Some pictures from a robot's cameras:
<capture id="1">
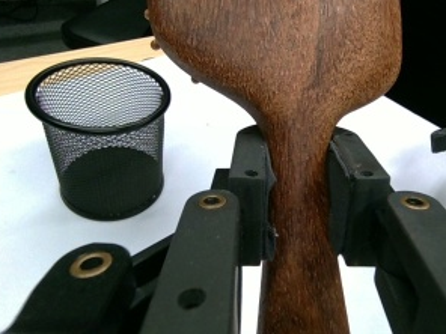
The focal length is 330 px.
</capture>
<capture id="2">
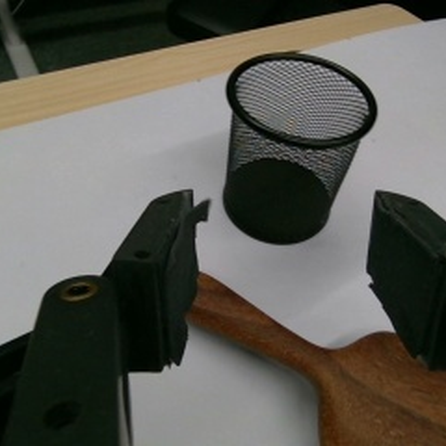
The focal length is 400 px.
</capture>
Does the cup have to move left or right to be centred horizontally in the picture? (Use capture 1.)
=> right
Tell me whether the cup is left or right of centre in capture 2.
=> right
